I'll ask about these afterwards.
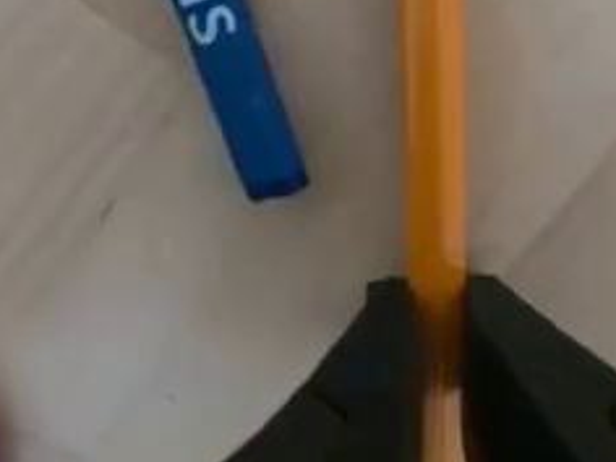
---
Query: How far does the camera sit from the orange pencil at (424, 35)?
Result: About 9.1 centimetres.
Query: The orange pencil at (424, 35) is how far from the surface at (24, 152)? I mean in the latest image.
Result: That's roughly 4.8 centimetres.
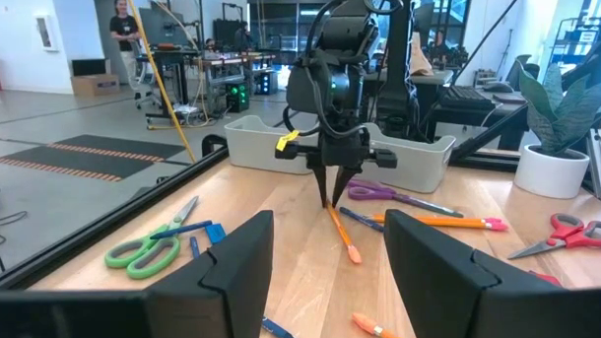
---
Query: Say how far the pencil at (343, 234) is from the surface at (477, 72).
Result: The distance is about 477.0 centimetres.
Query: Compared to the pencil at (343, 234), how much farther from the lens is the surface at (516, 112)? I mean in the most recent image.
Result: Approximately 19.8 centimetres.
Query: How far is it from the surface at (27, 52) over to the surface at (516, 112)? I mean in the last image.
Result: About 710.7 centimetres.
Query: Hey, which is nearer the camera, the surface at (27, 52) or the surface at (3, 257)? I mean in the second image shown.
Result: The nearer one is the surface at (3, 257).
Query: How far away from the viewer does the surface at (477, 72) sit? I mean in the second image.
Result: The surface at (477, 72) sits about 432.6 centimetres away.
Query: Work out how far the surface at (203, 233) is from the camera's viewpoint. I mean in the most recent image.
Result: About 42.9 centimetres.
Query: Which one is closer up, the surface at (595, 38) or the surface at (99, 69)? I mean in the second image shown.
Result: the surface at (595, 38)
